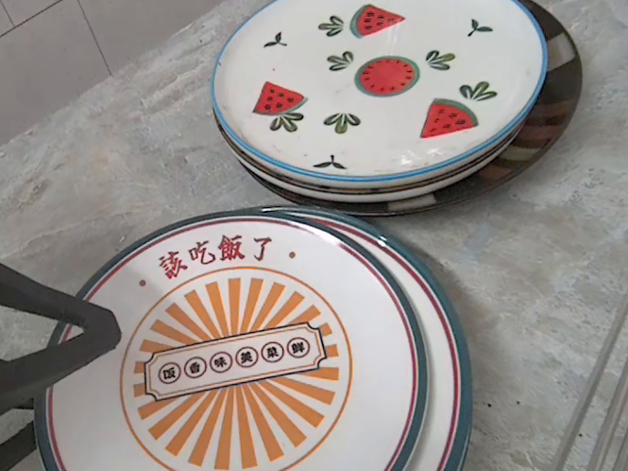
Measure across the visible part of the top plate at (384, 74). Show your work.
Real size ≈ 20.5 cm
Edges: (213, 76), (543, 76)
Size in pixels = 543 - 213 = 330 px
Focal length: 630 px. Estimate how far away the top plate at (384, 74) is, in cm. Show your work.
Distance from the camera = focal length × real size / size in pixels = 630 × 20.5 / 330 = 39.1 cm
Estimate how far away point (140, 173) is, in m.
0.456
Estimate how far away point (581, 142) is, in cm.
38.1
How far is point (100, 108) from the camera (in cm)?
51.7
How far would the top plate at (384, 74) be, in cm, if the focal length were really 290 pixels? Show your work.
Distance from the camera = focal length × real size / size in pixels = 290 × 20.5 / 330 = 18.0 cm
